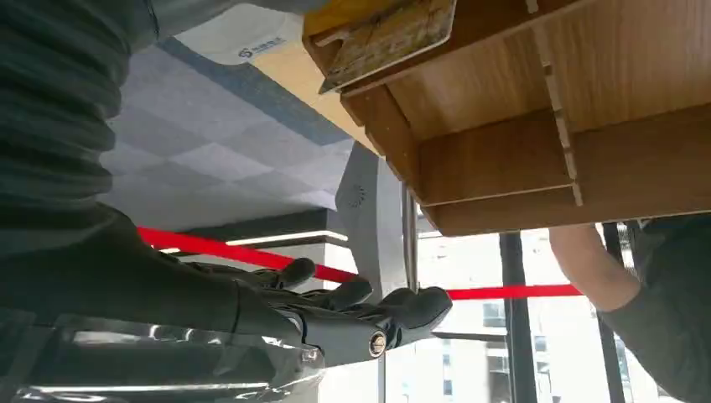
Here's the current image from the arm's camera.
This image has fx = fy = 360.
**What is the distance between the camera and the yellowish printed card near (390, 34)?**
14.4 cm

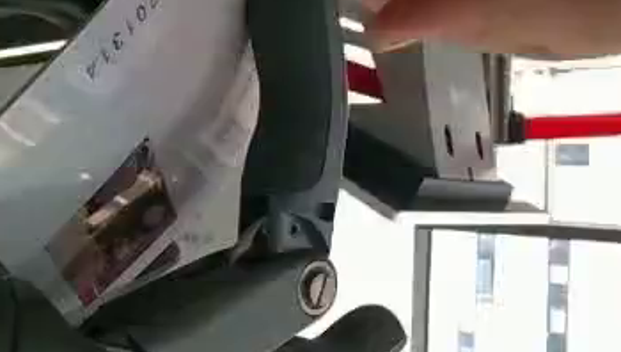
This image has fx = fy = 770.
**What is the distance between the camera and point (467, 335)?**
401.8 cm

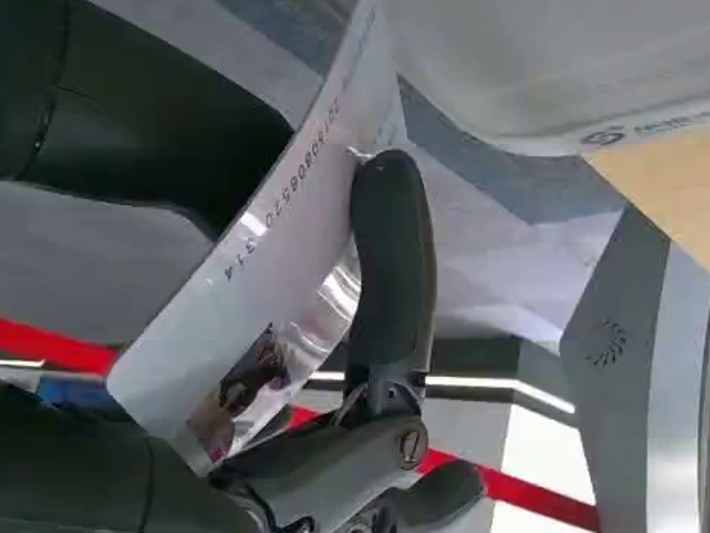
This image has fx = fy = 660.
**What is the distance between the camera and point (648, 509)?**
112.5 cm

